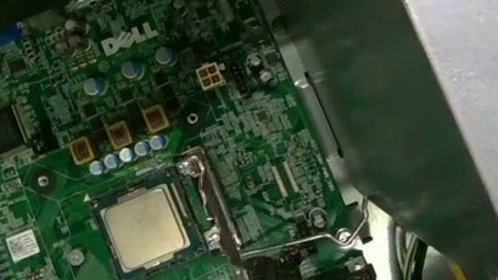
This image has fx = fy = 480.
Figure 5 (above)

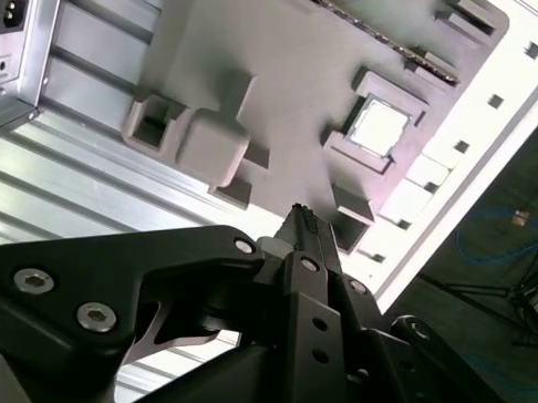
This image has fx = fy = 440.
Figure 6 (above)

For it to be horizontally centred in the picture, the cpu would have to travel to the left.
